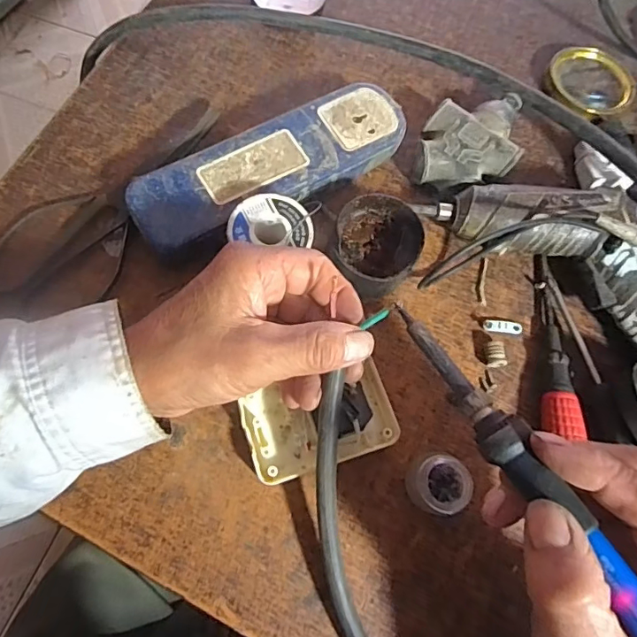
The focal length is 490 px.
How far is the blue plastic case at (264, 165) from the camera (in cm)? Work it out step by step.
Endpoints: (135, 226), (402, 110)
Physical size ≈ 20.6 cm
Size in pixels = √((402 − 135)² + (226 − 110)²) = 291 px
Distance = focal length × physical size ÷ size in pixels = 490 × 20.6 ÷ 291 = 34.7 cm
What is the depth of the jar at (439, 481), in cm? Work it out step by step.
Endpoints: (405, 485), (474, 485)
Physical size ≈ 4.1 cm
Size in pixels = 474 − 405 = 69 px
Distance = focal length × physical size ÷ size in pixels = 490 × 4.1 ÷ 69 = 29.1 cm
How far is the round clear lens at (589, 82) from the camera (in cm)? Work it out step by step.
Endpoints: (545, 82), (634, 82)
Physical size ≈ 7.3 cm
Size in pixels = 634 − 545 = 89 px
Distance = focal length × physical size ÷ size in pixels = 490 × 7.3 ÷ 89 = 40.2 cm
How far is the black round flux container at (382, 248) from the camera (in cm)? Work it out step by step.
Endpoints: (348, 202), (405, 278)
Physical size ≈ 6.5 cm
Size in pixels = √((405 − 348)² + (278 − 202)²) = 95 px
Distance = focal length × physical size ÷ size in pixels = 490 × 6.5 ÷ 95 = 33.5 cm
